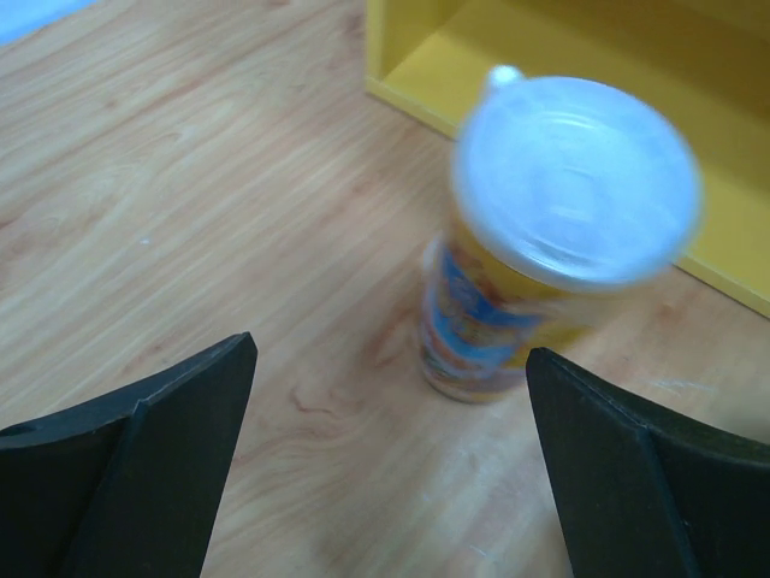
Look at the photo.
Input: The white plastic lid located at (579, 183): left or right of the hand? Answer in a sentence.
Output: To grasp the white plastic lid located at (579, 183), the jaws have to slide right.
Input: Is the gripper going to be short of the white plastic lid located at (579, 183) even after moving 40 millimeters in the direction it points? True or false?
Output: False
